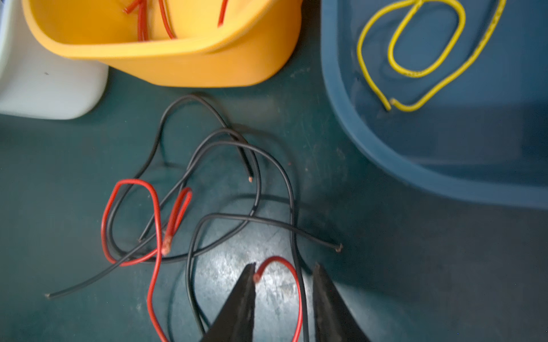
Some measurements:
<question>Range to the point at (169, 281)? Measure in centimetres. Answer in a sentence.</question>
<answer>The point at (169, 281) sits about 15.3 cm away.</answer>
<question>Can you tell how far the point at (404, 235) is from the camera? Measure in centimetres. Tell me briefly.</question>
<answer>11.8 cm, roughly.</answer>
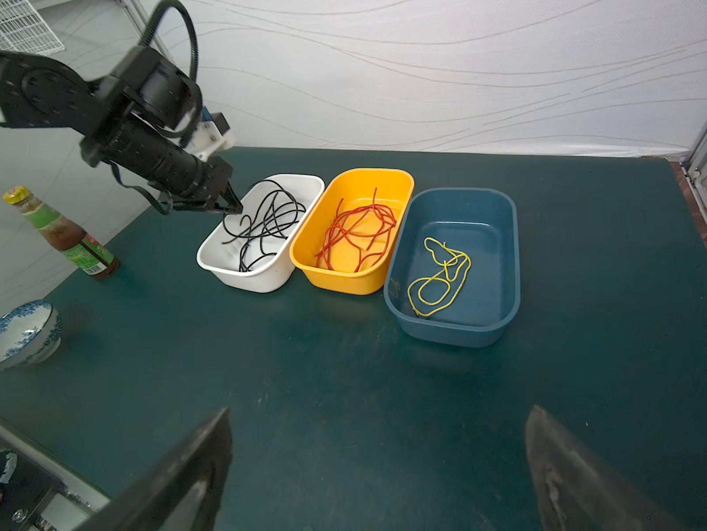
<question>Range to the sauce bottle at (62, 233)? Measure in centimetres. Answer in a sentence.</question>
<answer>The sauce bottle at (62, 233) sits about 59.2 cm away.</answer>
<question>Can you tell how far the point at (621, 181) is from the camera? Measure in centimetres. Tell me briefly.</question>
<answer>48.1 cm, roughly.</answer>
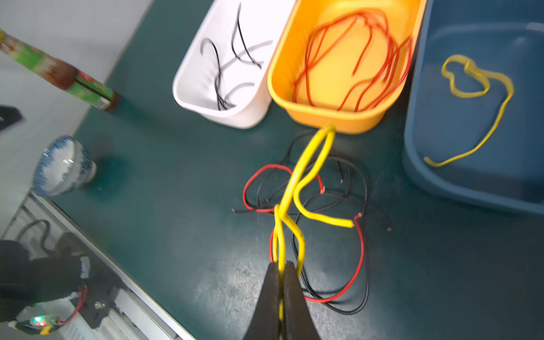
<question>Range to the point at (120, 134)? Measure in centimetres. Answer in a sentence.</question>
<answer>The point at (120, 134) sits about 43.5 cm away.</answer>
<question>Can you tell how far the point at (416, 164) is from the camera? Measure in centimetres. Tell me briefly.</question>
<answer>17.5 cm, roughly.</answer>
